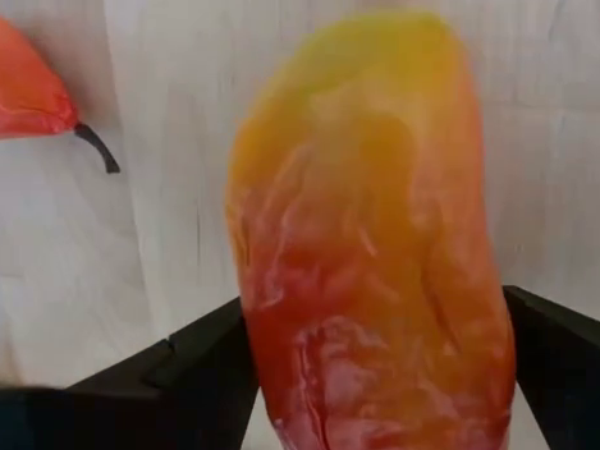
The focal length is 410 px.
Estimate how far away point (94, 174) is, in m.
0.128
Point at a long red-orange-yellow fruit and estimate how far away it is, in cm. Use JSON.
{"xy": [366, 243], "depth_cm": 7.3}
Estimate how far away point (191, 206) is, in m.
0.126
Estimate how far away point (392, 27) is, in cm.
7.3
